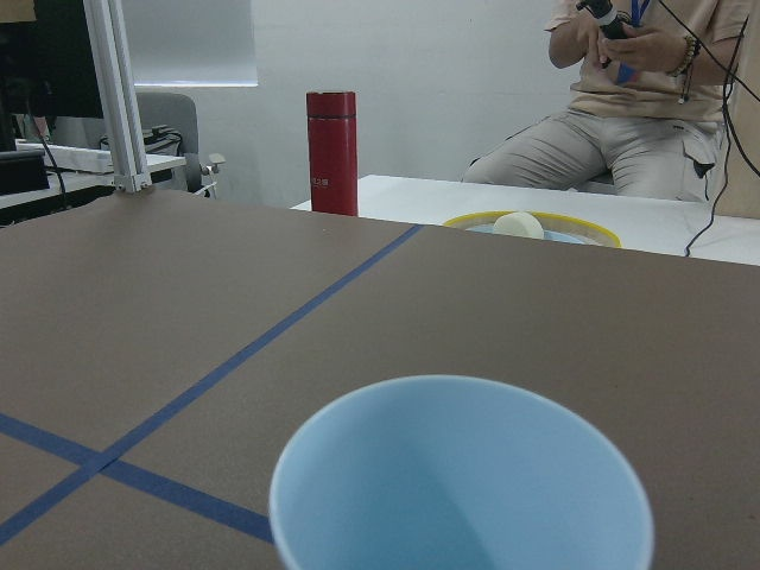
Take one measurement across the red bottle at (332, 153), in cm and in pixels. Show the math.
Physical span ≈ 6.0 cm
Edges: (309, 154), (355, 153)
Span in the image = √((355 − 309)² + (154 − 153)²) = 46 px
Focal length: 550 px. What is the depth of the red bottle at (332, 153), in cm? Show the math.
Distance = focal length × physical span / span in the image = 550 × 6.0 / 46 = 71.7 cm
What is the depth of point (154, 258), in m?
0.49
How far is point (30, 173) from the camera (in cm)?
120.9
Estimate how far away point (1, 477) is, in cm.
23.7
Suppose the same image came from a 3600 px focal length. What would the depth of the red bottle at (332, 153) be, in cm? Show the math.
Distance = focal length × physical span / span in the image = 3600 × 6.0 / 46 = 469.6 cm
